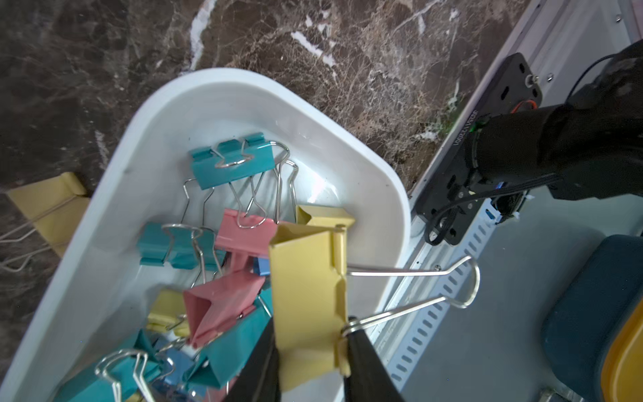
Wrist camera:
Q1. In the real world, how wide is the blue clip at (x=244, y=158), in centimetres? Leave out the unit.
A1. 2.6

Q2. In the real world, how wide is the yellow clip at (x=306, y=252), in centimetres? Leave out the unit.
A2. 2.5

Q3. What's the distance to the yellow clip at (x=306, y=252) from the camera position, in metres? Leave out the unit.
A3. 0.073

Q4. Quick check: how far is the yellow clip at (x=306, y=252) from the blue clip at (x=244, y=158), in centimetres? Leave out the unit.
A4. 9.3

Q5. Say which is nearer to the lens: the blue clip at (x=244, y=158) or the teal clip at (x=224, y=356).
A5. teal clip

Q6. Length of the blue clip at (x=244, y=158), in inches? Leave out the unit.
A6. 1.9

